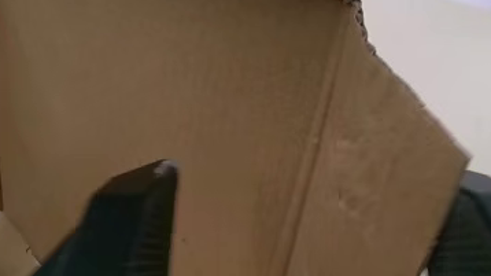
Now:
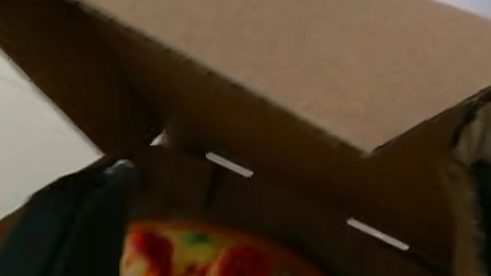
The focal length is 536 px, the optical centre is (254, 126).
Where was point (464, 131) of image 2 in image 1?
on the gripper
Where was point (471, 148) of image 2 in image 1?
on the gripper
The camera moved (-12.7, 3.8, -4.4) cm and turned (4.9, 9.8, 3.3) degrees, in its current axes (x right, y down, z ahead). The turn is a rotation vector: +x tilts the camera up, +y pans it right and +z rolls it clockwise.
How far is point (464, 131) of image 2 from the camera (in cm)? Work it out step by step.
Same point in image 1: it moves with the camera, so can't triangulate
Estimated depth ~ 8.1 cm
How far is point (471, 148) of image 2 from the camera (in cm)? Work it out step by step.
Same point in image 1: it moves with the camera, so can't triangulate
Estimated depth ~ 8.4 cm
